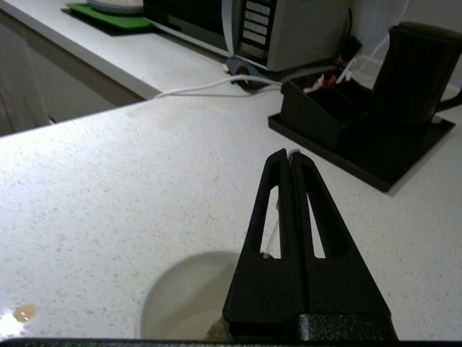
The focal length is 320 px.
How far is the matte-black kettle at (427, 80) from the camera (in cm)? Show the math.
Physical size ≈ 17.2 cm
Edges: (416, 123), (441, 28)
Apparent size = √((441 - 416)² + (123 - 28)²) = 98 px
Depth = focal length · physical size / apparent size = 320 · 17.2 / 98 = 56.2 cm
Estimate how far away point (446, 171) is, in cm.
54.5
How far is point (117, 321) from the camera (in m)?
0.257
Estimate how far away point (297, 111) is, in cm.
51.5
